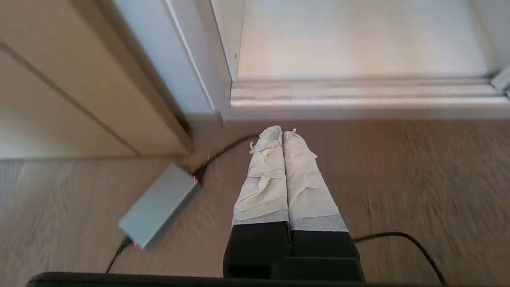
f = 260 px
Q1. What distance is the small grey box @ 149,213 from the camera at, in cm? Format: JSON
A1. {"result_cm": 67.1}

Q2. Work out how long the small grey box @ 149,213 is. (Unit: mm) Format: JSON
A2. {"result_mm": 210}

